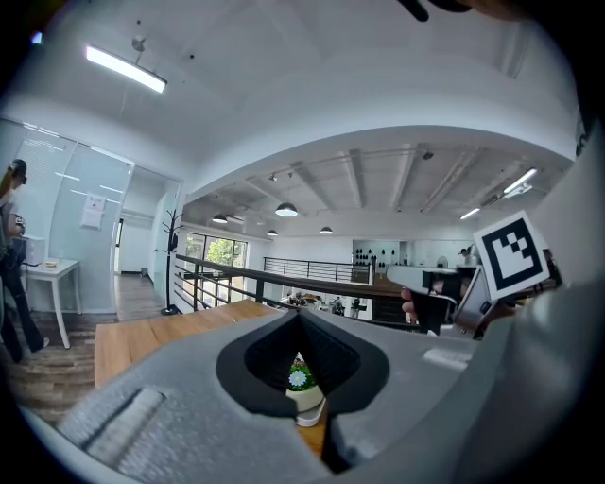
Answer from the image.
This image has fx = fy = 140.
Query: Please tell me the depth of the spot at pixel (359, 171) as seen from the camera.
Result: 3.80 meters
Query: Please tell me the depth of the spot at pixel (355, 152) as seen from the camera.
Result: 2.61 meters
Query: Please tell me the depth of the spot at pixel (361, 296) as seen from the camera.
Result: 0.84 meters
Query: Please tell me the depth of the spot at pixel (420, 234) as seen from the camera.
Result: 5.30 meters
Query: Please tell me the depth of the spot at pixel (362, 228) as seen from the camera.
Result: 6.39 meters
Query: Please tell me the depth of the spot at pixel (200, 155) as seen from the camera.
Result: 2.40 meters
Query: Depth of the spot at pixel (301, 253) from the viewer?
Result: 7.66 meters
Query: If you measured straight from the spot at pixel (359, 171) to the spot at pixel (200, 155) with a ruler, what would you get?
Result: 4.10 meters
